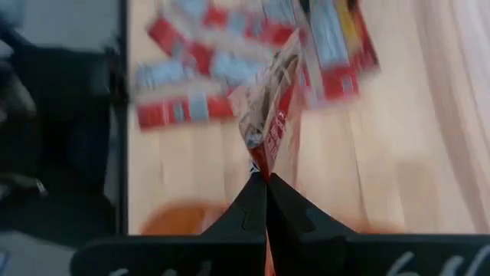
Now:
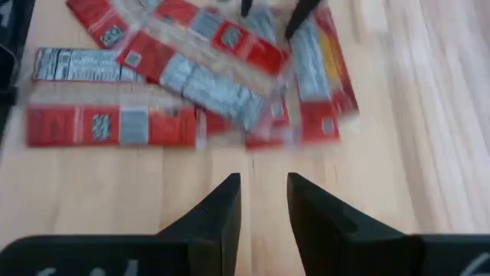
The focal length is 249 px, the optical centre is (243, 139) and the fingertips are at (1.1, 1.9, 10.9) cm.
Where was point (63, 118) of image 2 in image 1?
[157, 109]
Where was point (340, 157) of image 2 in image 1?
[364, 109]
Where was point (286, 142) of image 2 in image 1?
[312, 105]
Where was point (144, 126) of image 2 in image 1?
[204, 106]
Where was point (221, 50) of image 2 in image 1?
[249, 39]
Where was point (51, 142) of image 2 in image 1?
[153, 126]
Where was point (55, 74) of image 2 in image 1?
[148, 81]
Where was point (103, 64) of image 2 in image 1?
[174, 69]
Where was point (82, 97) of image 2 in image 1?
[165, 94]
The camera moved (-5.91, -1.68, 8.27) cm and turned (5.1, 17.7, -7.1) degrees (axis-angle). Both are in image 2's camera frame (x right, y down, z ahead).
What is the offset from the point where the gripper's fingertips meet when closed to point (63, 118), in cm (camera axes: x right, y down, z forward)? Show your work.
In image 1: (157, 109)
Lens distortion: small
Corrected for the turn = (157, 109) rotated by (-5.1, -17.7, 7.1) degrees = (63, 111)
Shift in y = 111 - 118 = -7 px, too small to triangulate
Depth: about 23.4 cm
Right of the camera: about -17.1 cm
Down from the camera: about -2.0 cm
Offset = (right, down, depth) - fingertips = (-17.1, -2.0, 23.4) - (1.1, 1.9, 10.9) = (-18.2, -3.9, 12.5) cm
Between the fingers? no
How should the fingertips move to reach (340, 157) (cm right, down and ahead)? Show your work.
In image 1: (364, 109)
Lens distortion: small
Corrected for the turn = (364, 109) rotated by (-5.1, -17.7, 7.1) degrees = (280, 142)
Shift in x = 280 - 340 = -60 px
Pixels from centre = 280 - 243 = 37 px
Depth = (focal length * move right - pixels from centre * move ahead) / shift = (249 * (-5.91) - 37 * 8.27) / (-60) = (-1471.59 - 305.99) / (-60) = -1777.58 / (-60) = 29.6 cm
Right of the camera = (x - centre x) * depth / focal length = (340 - 243) * 29.6 / 249 = 11.5 cm
Down from the camera = (y - centre y) * depth / focal length = (157 - 139) * 29.6 / 249 = 2.1 cm
Offset = (right, down, depth) - fingertips = (11.5, 2.1, 29.6) - (1.1, 1.9, 10.9) = (10.4, 0.2, 18.7) cm
Between the fingers? no
